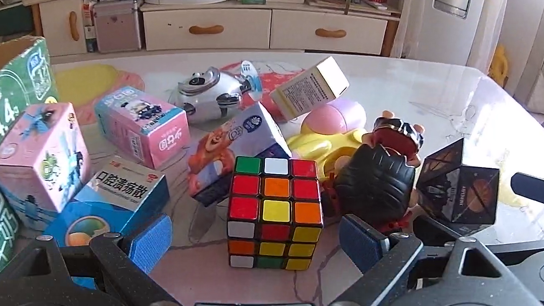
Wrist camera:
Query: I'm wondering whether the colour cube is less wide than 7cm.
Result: yes
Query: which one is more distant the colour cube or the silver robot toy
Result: The silver robot toy lies farther out.
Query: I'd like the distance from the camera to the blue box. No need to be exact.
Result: Around 20cm.
